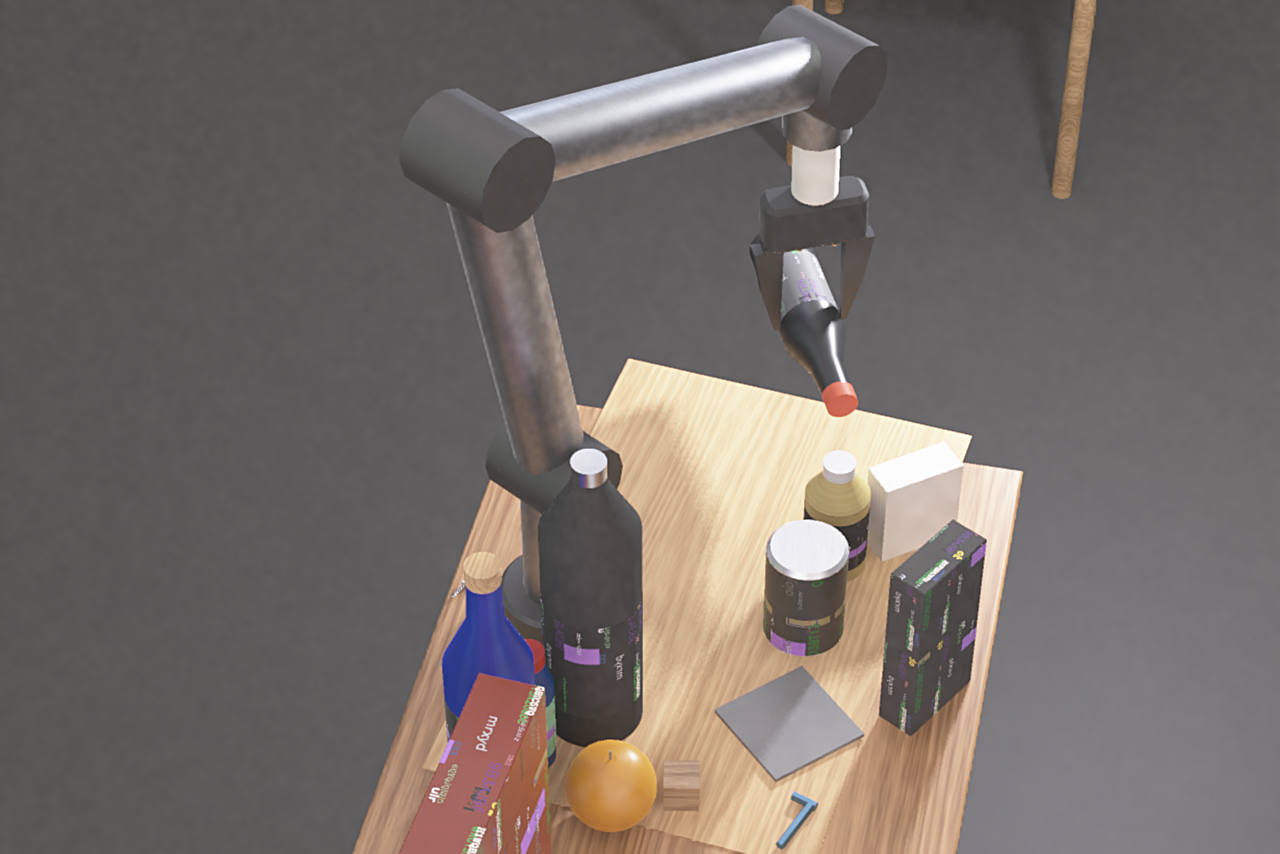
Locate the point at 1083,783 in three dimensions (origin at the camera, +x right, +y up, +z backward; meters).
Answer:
(0.508, -0.408, -3.282)

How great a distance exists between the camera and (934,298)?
12.772ft

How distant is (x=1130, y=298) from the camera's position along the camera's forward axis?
153.22 inches

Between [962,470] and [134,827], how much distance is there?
112.5 centimetres

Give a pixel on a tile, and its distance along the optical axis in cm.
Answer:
(789, 723), 254.4 cm

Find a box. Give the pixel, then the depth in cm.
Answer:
(931, 626), 245.7 cm

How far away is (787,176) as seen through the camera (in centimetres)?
408.5

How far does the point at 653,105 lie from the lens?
2.33 metres

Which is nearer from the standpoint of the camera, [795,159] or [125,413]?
[795,159]

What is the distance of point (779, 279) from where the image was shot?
2.69 m

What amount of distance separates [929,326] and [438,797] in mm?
1833

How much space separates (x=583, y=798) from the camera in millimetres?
2422

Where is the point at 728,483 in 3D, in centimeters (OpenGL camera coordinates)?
(8.6, -5.5, -277.0)

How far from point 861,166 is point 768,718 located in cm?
168.8

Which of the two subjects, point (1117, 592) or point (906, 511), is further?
point (1117, 592)

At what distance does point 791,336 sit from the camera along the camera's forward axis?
2.72 meters

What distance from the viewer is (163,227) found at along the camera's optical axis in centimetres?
400.6

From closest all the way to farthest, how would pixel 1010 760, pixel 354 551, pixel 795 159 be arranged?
pixel 795 159 → pixel 1010 760 → pixel 354 551

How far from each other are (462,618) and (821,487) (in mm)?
353
